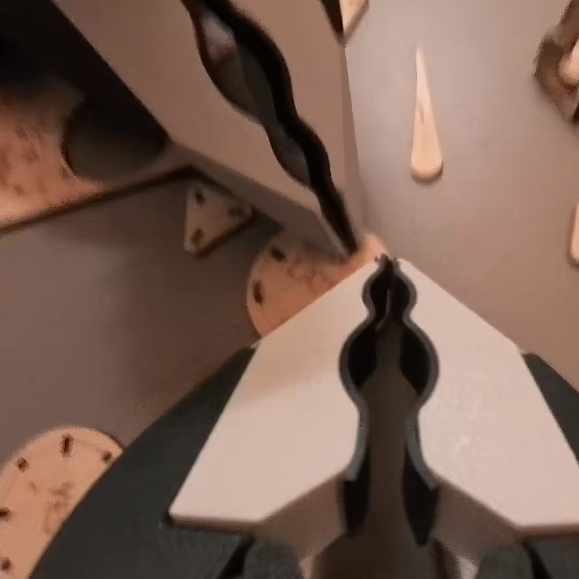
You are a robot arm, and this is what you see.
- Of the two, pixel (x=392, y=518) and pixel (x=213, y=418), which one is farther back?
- pixel (x=392, y=518)
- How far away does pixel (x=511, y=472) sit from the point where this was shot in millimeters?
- 64 millimeters
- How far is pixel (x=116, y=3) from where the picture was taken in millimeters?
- 127 millimeters
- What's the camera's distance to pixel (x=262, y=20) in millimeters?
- 133 millimeters
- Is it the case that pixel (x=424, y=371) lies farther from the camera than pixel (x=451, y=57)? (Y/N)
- N
